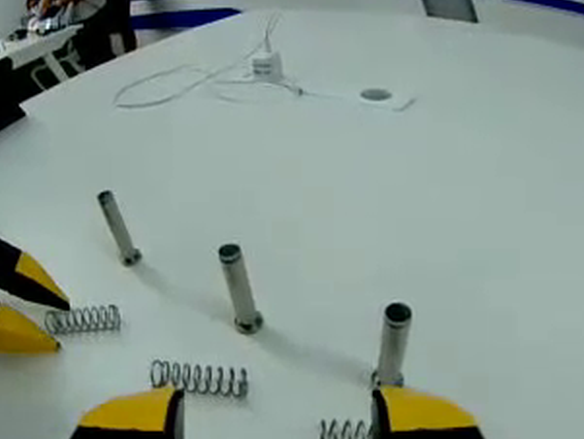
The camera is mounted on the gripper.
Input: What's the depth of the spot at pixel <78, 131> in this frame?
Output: ~51.4 cm.
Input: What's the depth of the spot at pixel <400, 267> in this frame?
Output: ~25.6 cm.
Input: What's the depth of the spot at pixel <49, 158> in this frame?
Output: ~45.3 cm.
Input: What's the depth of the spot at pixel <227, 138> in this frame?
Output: ~43.0 cm.
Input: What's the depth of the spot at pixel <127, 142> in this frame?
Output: ~45.5 cm.
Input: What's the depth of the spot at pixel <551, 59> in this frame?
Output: ~60.9 cm.
